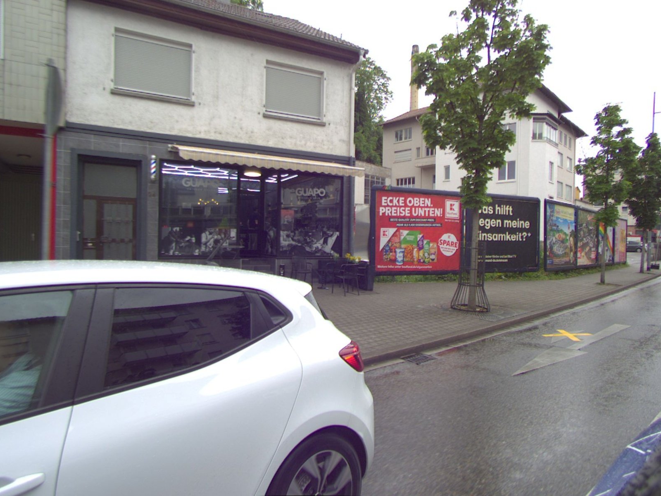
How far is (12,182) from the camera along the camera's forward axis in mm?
12741

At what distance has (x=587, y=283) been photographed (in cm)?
1504

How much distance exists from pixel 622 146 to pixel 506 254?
5295mm

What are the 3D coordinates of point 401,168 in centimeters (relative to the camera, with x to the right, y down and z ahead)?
(1023, -1104, 5970)

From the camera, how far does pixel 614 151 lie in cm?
1616

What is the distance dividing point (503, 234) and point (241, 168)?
10045 millimetres

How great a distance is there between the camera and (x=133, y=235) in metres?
10.4

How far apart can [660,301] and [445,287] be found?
18.0 feet

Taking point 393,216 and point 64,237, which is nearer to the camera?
point 64,237

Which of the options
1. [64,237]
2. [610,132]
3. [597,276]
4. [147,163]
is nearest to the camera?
[64,237]

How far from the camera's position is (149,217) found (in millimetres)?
10232

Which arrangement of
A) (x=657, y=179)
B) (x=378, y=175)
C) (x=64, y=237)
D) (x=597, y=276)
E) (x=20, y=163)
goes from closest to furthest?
(x=64, y=237)
(x=20, y=163)
(x=597, y=276)
(x=657, y=179)
(x=378, y=175)

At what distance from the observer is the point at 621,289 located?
14.4 metres

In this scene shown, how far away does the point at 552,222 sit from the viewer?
17.0 metres

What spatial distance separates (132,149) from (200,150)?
7.13 feet

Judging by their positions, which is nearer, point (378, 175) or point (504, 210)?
point (504, 210)

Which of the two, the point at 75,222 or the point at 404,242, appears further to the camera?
the point at 404,242

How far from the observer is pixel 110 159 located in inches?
390

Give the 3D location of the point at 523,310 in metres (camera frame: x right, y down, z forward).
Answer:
(4.20, 1.31, 9.18)

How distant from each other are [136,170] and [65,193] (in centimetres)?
172

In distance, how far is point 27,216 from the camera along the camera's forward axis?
13.0 m

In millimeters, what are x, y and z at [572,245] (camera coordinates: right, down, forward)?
(10627, -113, 18591)

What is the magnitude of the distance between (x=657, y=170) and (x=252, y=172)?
67.2ft
